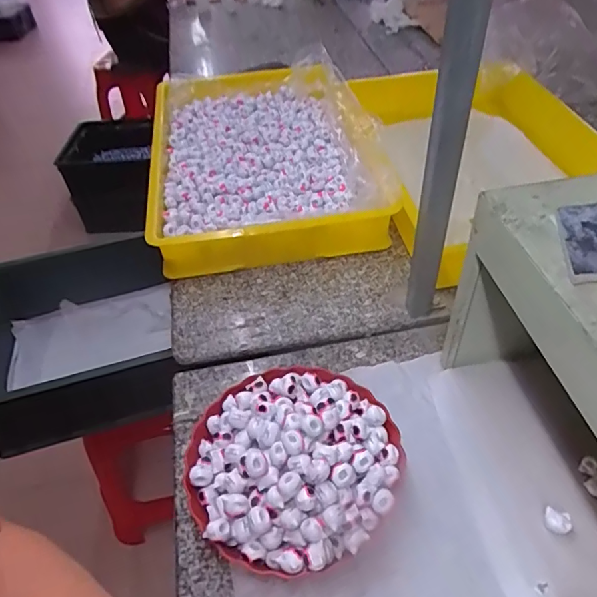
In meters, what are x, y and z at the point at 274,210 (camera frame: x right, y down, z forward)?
(-0.039, -0.145, 0.822)

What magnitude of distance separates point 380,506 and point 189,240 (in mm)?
478

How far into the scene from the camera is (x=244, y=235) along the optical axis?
77.2 centimetres

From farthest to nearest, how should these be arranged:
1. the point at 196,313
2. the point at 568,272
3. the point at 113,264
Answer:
the point at 113,264, the point at 196,313, the point at 568,272

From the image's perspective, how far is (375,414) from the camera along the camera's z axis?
0.597m

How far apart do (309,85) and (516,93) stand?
469 mm

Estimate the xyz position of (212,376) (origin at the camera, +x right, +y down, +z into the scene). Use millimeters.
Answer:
(-124, 111, 718)

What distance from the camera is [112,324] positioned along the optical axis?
1.135m

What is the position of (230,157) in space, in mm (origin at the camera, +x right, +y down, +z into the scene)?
(-136, -281, 1001)

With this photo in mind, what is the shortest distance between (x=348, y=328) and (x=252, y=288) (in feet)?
0.580

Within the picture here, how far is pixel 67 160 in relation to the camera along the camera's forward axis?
7.355 ft

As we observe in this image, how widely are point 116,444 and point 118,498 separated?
20.9cm

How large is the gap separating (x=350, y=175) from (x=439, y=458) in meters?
0.493

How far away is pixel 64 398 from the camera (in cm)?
90.2

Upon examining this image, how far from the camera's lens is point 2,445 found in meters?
0.904

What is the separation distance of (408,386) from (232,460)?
0.255 meters

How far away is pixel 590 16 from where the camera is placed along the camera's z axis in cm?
134.5

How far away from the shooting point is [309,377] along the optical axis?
24.24 inches

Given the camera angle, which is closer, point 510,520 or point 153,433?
point 510,520

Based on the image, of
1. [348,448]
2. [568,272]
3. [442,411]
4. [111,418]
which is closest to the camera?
[568,272]

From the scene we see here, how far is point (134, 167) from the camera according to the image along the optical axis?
2271 millimetres

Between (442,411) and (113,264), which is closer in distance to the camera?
(442,411)

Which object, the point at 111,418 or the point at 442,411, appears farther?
the point at 111,418
